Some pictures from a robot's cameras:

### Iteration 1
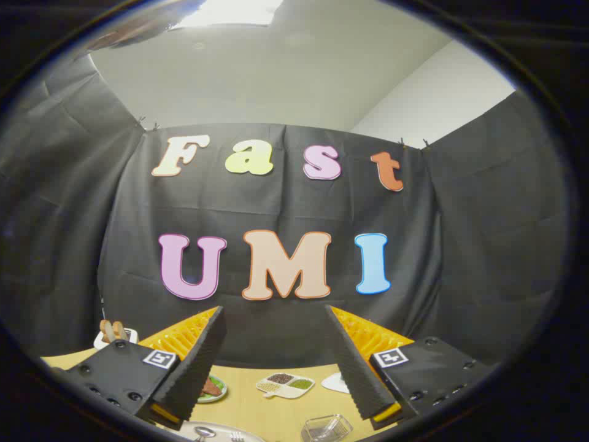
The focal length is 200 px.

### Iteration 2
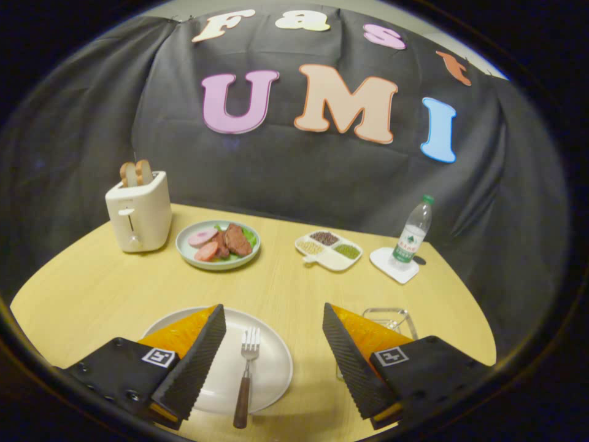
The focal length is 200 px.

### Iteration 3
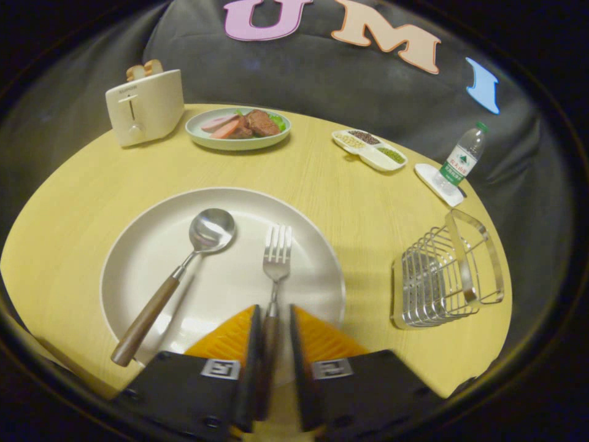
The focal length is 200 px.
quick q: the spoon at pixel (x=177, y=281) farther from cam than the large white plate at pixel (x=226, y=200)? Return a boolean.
False

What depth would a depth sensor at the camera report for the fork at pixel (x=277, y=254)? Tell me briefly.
About 0.188 m from the camera.

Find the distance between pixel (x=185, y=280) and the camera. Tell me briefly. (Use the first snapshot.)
Looks like 0.670 m.

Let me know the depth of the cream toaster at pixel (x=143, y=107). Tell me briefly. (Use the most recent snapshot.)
Roughly 0.227 m from the viewpoint.

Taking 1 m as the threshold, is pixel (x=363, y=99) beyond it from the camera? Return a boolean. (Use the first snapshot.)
True

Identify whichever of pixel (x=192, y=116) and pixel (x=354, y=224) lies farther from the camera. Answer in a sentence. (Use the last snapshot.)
Pixel (x=192, y=116), it's more distant.

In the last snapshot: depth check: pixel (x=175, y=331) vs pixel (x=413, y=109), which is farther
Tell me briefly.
Pixel (x=413, y=109), I'd say.

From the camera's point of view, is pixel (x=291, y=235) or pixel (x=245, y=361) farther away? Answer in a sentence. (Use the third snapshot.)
That's pixel (x=291, y=235).

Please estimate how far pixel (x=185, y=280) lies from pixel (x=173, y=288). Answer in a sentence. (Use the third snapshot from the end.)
The distance is about 0.066 m.

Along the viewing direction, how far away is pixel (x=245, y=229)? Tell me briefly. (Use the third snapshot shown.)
Looks like 0.207 m.

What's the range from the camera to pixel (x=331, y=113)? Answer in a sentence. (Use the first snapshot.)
That's 2.419 m.

